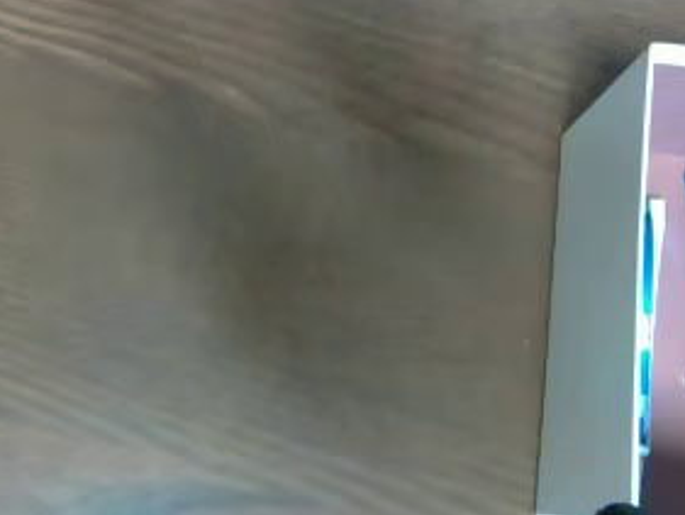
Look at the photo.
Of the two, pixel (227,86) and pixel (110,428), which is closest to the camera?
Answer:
pixel (110,428)
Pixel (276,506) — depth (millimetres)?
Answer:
363
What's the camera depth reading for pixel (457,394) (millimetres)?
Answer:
390
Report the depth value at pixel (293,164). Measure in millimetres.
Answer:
409
